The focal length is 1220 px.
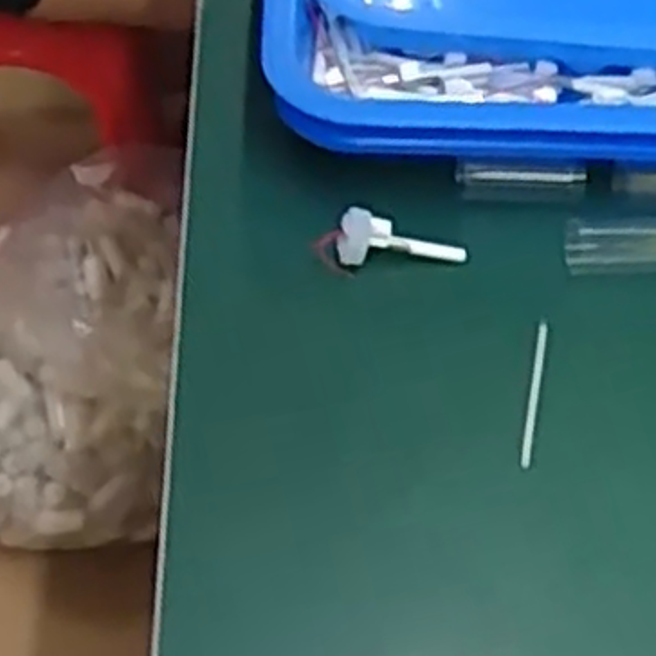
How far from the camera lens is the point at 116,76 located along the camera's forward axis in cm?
109.3

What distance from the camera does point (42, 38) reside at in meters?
1.07

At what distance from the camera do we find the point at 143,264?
1.11 metres

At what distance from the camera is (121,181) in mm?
1188

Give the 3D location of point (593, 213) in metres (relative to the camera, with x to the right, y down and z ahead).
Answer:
(0.103, -0.044, 0.462)

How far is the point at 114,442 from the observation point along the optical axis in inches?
41.16

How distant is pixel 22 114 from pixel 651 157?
125.0 centimetres

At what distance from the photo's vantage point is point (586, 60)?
1.628 ft

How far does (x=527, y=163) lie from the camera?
469mm

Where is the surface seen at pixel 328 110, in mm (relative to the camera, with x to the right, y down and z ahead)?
(0, -82, 453)

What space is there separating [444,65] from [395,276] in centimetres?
10.0

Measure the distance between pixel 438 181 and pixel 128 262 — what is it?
0.68 metres

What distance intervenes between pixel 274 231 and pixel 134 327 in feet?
2.03

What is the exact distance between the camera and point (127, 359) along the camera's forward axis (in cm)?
104.1

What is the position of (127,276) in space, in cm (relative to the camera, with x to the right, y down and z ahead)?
(-18.0, -4.7, 110.1)

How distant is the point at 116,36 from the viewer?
1052 mm
